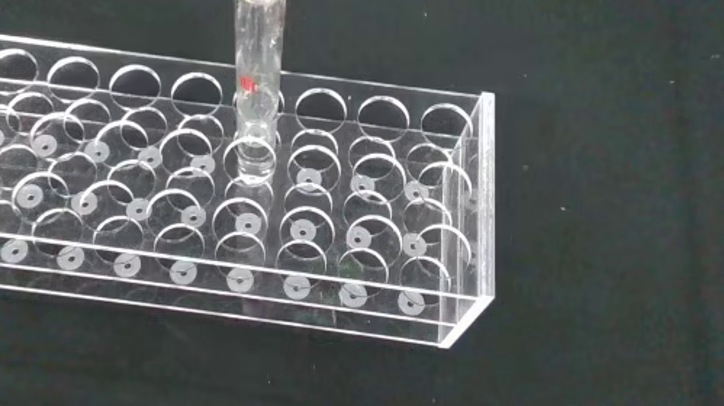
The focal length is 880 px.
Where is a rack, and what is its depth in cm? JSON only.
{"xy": [158, 276], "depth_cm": 37.3}
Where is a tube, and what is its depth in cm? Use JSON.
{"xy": [260, 58], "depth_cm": 29.1}
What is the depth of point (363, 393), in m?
0.355
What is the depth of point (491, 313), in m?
0.374
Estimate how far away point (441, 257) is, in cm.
37.8
